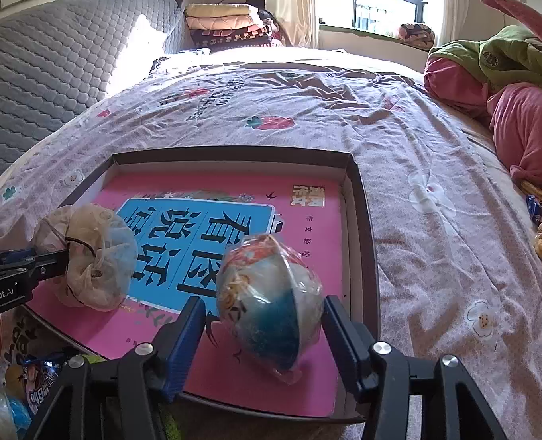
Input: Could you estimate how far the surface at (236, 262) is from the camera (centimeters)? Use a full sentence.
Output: From the lens, the surface at (236, 262) is about 10.3 cm away.
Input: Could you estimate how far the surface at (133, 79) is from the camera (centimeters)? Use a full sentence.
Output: From the lens, the surface at (133, 79) is about 88.7 cm away.
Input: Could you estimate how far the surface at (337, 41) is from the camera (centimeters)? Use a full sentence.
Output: From the lens, the surface at (337, 41) is about 198.5 cm away.
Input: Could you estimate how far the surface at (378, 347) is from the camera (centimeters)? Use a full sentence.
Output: From the lens, the surface at (378, 347) is about 6.7 cm away.
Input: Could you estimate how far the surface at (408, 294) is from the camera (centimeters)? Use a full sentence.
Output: From the lens, the surface at (408, 294) is about 14.6 cm away.
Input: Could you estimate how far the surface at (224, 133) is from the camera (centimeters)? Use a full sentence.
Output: From the lens, the surface at (224, 133) is about 34.2 cm away.
